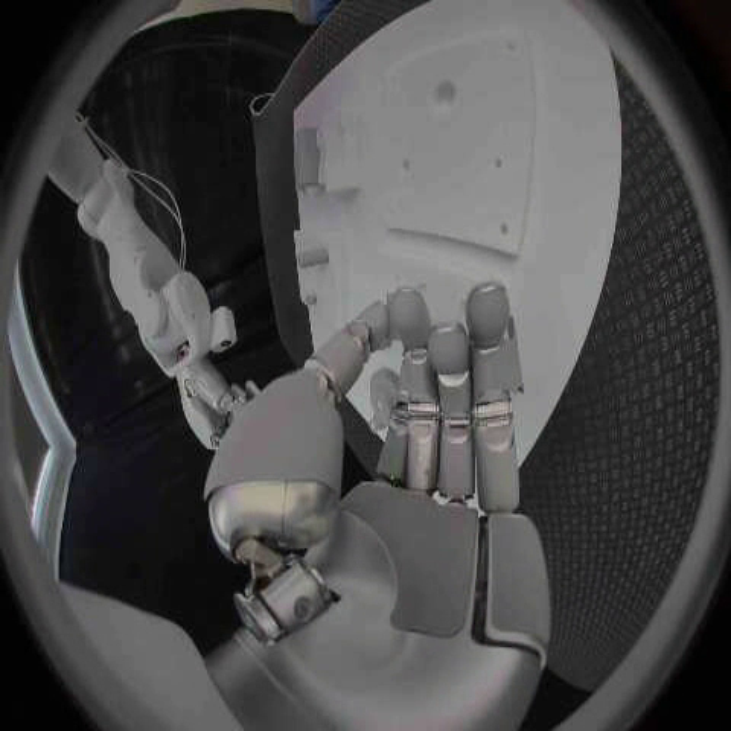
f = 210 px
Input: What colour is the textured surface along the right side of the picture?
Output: The textured surface on the right is dark grey.
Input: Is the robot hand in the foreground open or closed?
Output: Partly closed, with fingers curled
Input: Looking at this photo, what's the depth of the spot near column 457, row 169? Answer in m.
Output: 0.097 meters
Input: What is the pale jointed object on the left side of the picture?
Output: It is a robot arm with a hand at its end.
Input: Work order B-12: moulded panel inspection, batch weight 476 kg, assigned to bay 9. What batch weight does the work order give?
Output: 476 kg
